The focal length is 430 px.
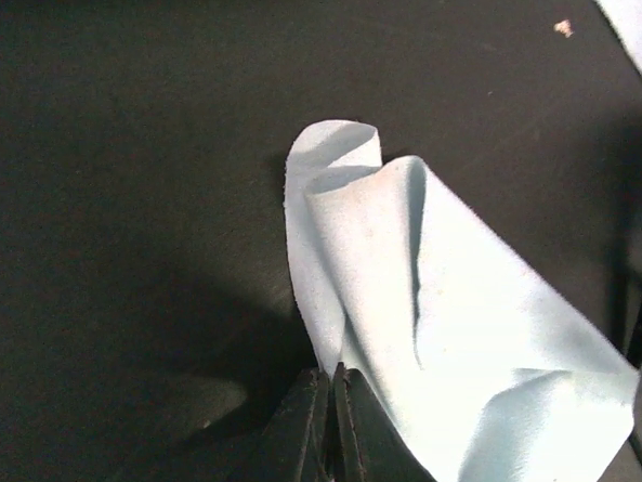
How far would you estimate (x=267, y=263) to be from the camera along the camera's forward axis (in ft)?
0.299

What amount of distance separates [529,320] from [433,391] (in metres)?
0.031

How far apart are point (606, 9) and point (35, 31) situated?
0.145 m

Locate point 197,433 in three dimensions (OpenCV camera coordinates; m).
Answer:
(-0.026, 0.040, 0.089)

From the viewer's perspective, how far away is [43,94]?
2.90 inches

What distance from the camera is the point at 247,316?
0.297 feet

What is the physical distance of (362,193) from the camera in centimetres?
9.4

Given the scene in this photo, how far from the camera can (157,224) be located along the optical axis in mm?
82

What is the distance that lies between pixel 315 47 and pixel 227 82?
21 mm

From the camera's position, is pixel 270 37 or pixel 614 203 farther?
pixel 614 203

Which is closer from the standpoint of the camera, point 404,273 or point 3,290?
point 3,290

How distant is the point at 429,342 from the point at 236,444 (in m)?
0.050

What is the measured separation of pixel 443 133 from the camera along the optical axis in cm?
10.5

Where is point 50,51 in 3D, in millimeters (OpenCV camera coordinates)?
(-46, -33, 73)

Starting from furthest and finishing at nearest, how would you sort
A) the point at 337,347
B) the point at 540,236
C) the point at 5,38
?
the point at 540,236
the point at 337,347
the point at 5,38

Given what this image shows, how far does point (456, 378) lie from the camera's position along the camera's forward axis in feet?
0.354

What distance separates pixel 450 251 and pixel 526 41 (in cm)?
6.2

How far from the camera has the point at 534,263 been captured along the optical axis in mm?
121

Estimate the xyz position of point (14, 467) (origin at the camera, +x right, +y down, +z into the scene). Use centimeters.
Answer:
(-5.5, 4.1, 7.7)

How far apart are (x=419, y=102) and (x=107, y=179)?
0.231 ft

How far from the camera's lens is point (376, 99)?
0.319 ft

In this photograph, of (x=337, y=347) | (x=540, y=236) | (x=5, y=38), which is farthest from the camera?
(x=540, y=236)
